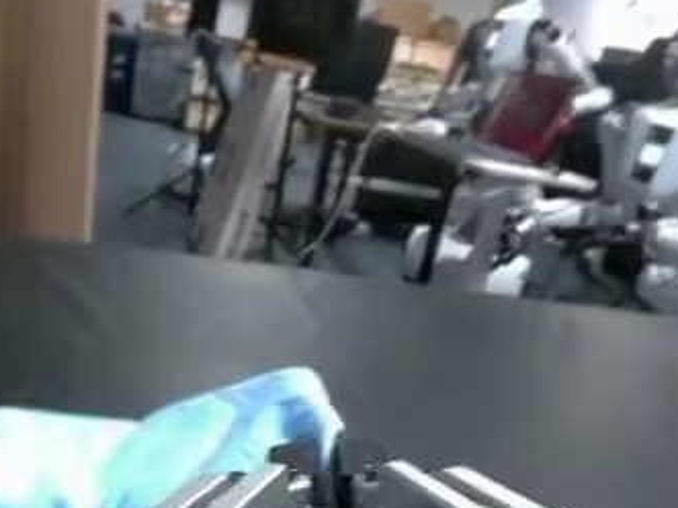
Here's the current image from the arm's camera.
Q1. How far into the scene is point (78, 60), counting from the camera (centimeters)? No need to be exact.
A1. That's 144 cm.

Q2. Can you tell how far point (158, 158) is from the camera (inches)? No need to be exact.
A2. Point (158, 158) sits about 187 in away.

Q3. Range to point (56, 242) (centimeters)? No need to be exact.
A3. It's 57 cm away.

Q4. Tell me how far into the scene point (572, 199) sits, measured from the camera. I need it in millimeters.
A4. Point (572, 199) sits about 2339 mm away.

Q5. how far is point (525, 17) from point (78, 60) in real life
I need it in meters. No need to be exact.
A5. Around 2.14 m, point to point.

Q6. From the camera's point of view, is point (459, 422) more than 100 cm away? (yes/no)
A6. No

